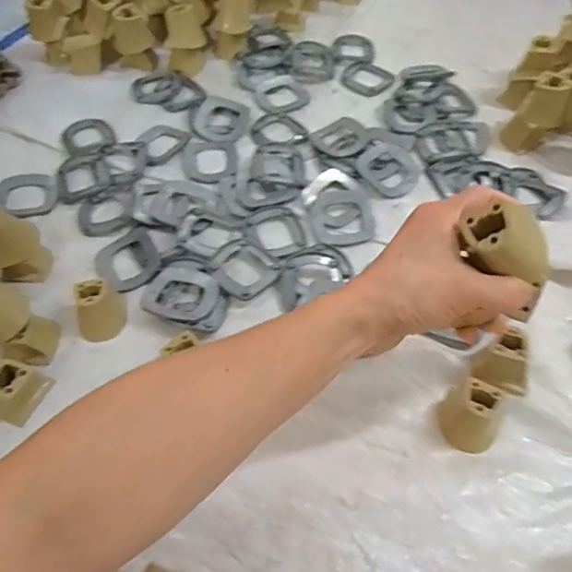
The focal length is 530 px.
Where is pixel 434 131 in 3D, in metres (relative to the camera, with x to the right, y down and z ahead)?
(0.169, -0.177, 0.606)

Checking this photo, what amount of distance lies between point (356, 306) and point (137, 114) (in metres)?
0.464

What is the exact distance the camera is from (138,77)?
668 mm

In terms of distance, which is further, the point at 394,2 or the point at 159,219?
the point at 394,2

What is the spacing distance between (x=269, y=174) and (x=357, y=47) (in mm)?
283

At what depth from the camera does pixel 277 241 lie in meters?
0.516

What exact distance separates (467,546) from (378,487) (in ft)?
0.220

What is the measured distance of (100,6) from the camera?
0.672m

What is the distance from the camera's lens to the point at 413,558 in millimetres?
350

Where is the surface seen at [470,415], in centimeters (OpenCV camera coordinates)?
(13.3, 9.3, 38.1)

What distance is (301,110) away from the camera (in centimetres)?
63.3

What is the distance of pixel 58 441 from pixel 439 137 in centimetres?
51.5

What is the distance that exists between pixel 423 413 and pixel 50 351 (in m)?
0.310

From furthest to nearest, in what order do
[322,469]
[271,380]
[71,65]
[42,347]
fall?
[71,65]
[42,347]
[322,469]
[271,380]

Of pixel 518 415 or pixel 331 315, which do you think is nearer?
pixel 331 315

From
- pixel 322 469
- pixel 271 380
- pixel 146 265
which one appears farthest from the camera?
pixel 146 265

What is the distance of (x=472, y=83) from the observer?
659 mm

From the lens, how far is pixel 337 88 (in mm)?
669

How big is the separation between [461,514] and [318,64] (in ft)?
1.827

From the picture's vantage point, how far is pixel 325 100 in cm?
65.2

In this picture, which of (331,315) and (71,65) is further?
(71,65)

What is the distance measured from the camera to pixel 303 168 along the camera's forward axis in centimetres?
57.0

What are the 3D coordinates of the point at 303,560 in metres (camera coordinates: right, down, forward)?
(0.012, 0.182, 0.351)
